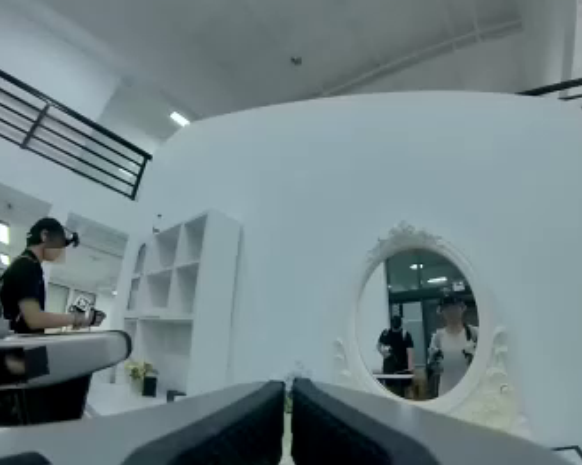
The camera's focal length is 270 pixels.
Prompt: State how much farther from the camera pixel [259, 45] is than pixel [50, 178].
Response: About 1.54 m

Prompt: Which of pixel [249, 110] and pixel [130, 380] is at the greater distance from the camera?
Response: Pixel [249, 110]

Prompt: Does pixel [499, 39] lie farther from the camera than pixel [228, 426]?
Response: Yes

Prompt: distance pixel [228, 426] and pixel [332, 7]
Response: About 4.82 m

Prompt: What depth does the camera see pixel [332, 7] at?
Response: About 3.39 m

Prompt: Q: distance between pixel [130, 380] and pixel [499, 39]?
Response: About 6.40 m

